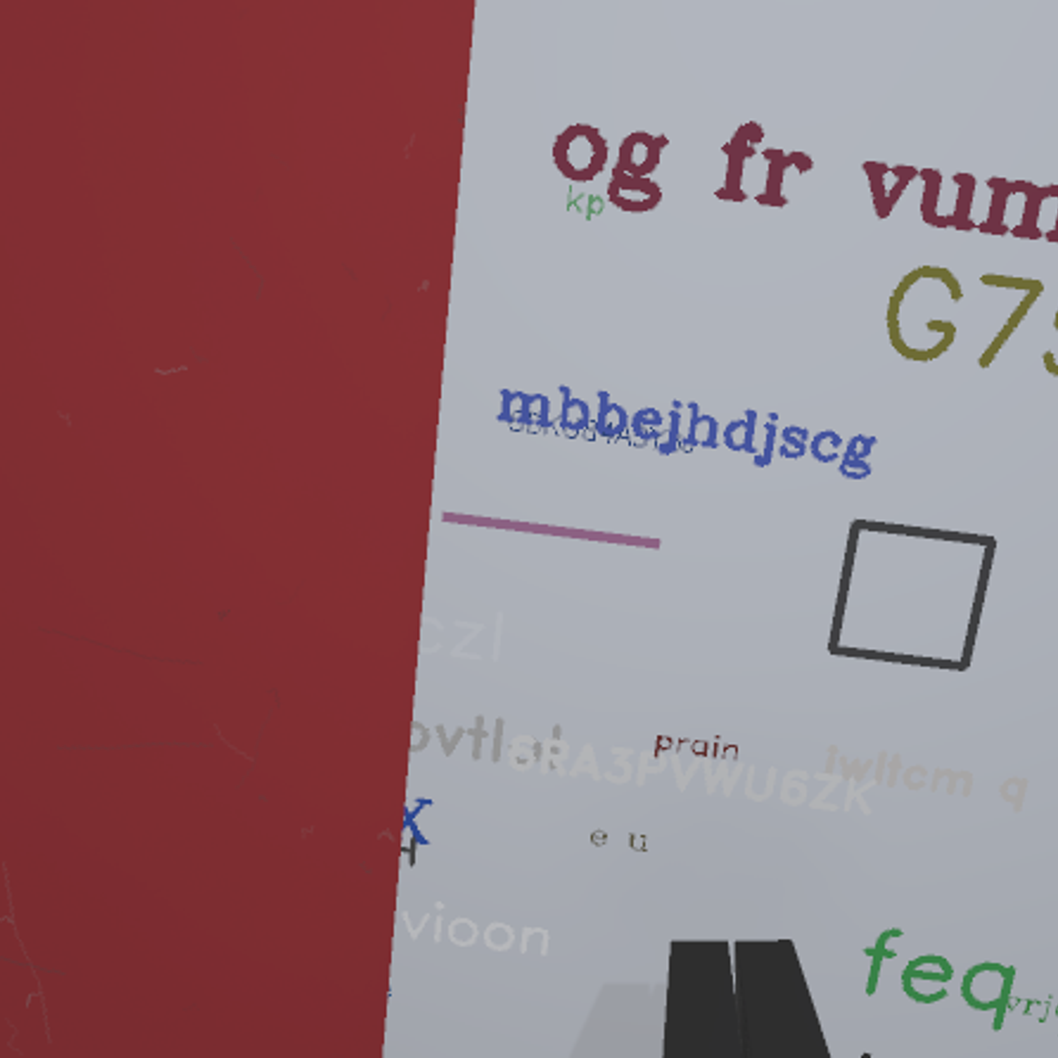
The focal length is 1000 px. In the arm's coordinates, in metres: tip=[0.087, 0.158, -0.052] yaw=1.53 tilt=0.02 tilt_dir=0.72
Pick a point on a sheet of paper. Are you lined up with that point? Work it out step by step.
Sheet of paper: at (902, 489)
Where the gripper would land: (714, 859)
Offset right in the picture ≈ 0.031 m
Offset up in the picture ≈ 0.066 m
Picture right, in the arm's axes = (cos(yaw), sin(yaw)) = (cos(1.53), sin(1.53)) = (0.041, 0.999)
Picture up, in the arm's axes = (-sin(yaw), cos(yaw)) = (-0.999, 0.041)
Move = offset right × picture right + offset up × picture up = 0.031 × (0.041, 0.999) + 0.066 × (-0.999, 0.041) = (-0.065, 0.034) m
Target = tip + move = (0.087, 0.158) + (-0.065, 0.034) = (0.022, 0.192) m
Length of the move = √((-0.065)² + 0.034²) = 0.073 m
Lined up (within 0.02 m)? 0.073 ≥ 0.02, so no
